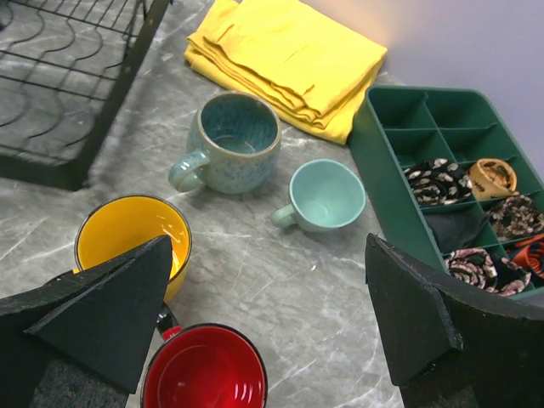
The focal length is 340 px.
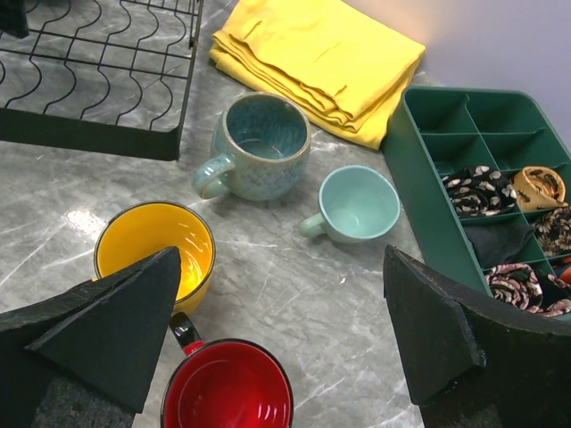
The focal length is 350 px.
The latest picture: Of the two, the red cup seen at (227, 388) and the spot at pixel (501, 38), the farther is the spot at pixel (501, 38).
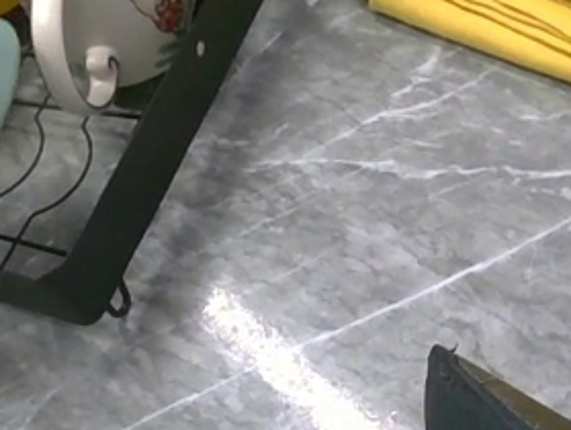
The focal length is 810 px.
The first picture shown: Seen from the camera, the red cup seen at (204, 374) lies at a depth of 12.1 inches.
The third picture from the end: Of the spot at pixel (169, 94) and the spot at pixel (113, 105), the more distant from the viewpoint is the spot at pixel (169, 94).
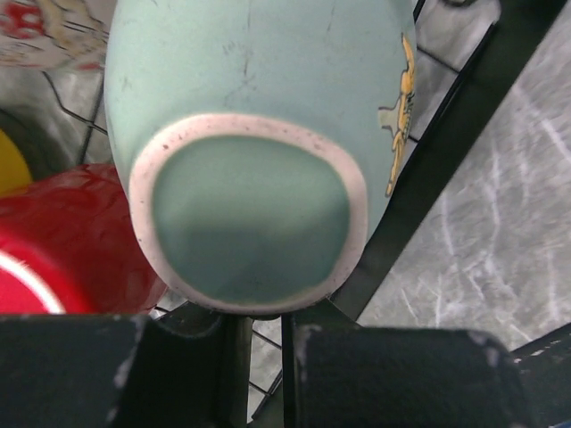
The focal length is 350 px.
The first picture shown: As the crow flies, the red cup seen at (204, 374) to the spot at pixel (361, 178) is 12.7 inches.
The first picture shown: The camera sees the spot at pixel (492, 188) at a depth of 17.6 inches.
